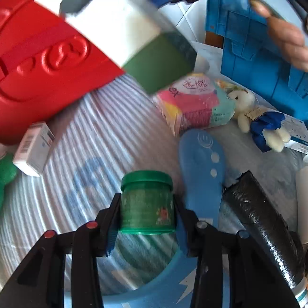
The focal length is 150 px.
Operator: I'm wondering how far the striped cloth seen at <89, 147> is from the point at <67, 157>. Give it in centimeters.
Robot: 2.9 centimeters
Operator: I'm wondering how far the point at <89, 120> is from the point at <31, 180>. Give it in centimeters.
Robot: 11.1 centimeters
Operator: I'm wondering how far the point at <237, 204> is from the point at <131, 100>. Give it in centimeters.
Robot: 18.9 centimeters
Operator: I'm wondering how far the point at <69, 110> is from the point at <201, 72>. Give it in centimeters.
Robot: 22.5 centimeters
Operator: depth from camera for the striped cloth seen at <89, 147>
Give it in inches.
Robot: 6.2 inches
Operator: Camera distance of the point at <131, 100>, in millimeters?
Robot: 205 millimeters
